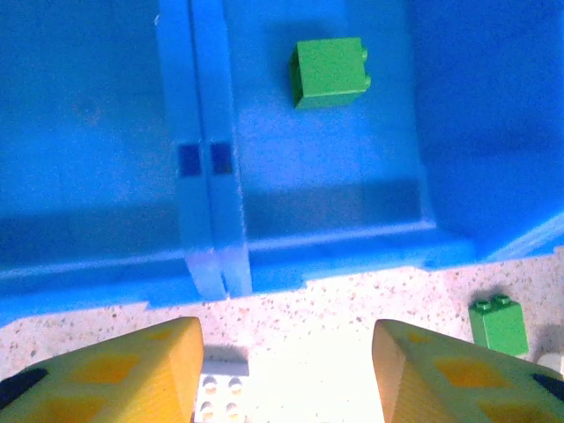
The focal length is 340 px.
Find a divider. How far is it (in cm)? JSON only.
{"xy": [211, 176], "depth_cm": 11.6}
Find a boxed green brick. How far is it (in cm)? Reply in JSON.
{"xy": [329, 72], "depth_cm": 19.8}
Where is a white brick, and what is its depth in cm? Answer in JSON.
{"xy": [220, 392], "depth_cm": 21.3}
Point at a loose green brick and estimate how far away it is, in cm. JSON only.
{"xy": [498, 323], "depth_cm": 24.3}
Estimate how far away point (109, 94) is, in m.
0.211
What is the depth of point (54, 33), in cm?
20.5
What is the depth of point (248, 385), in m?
0.217
